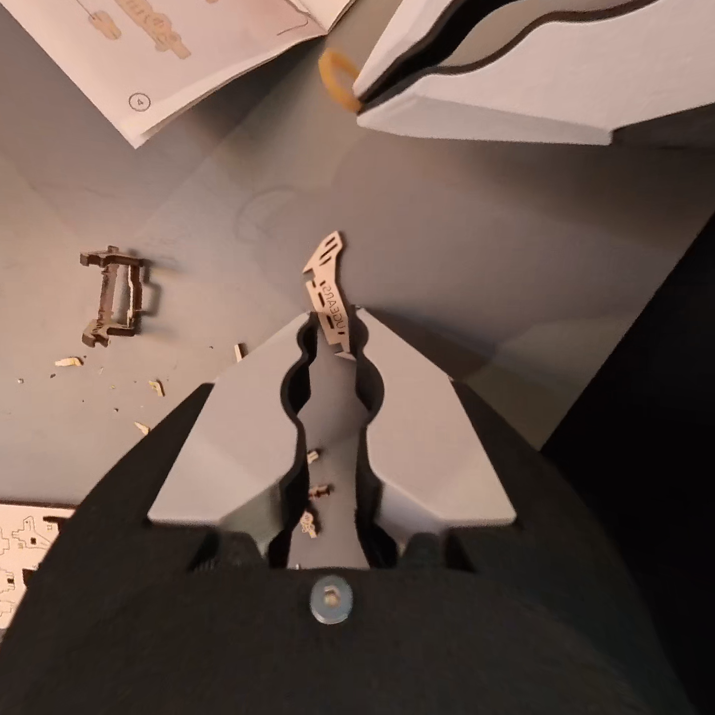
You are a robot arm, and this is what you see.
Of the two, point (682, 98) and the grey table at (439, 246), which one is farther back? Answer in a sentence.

Comparing the grey table at (439, 246) and point (682, 98), the more distant object is the grey table at (439, 246).

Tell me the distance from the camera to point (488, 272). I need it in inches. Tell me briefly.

Point (488, 272) appears at a camera distance of 5.8 in.

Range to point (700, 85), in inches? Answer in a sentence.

From the viewpoint of this photo, point (700, 85) is 2.5 in away.

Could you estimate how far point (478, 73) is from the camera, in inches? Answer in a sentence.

By my estimate, point (478, 73) is 3.1 in from the camera.

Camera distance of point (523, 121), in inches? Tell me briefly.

Point (523, 121) appears at a camera distance of 3.1 in.

